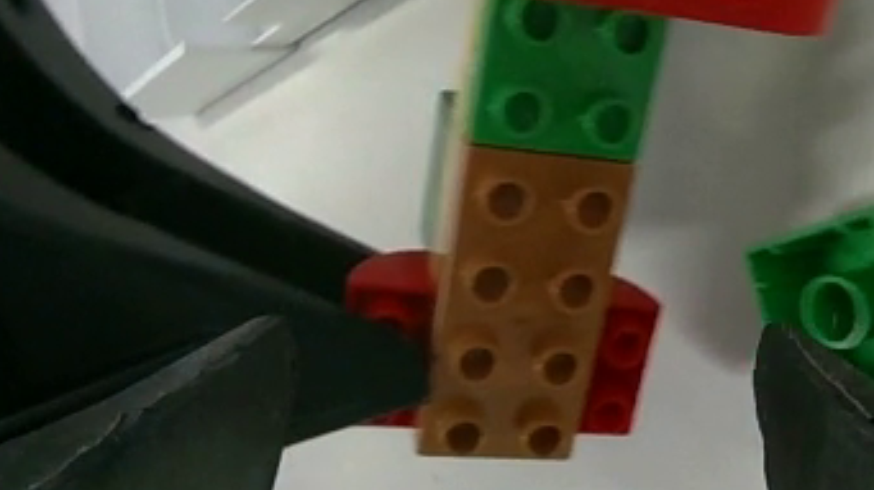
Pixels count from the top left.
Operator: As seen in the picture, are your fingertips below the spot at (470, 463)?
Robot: No
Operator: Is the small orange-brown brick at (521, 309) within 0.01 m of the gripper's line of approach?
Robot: No
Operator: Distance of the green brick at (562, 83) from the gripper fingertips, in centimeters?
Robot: Around 4.4 cm
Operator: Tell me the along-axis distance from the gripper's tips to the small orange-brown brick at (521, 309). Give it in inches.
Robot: Around 0.9 in
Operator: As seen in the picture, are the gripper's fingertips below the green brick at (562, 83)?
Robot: Yes
